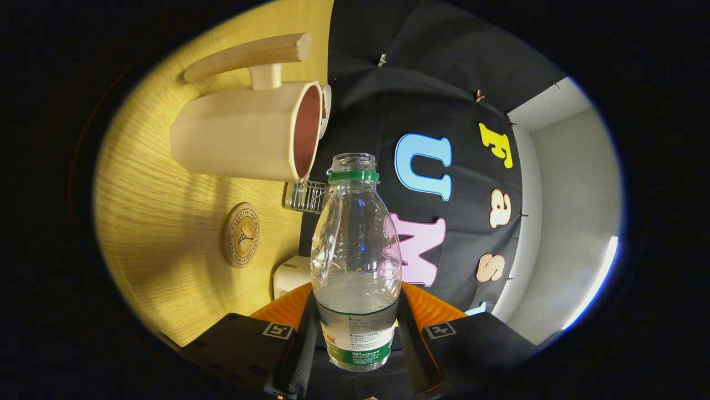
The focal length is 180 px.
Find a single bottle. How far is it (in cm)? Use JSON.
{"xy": [356, 250], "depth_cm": 9.4}
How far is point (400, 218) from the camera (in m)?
0.712
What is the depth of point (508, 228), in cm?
85.5
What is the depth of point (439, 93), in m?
0.828
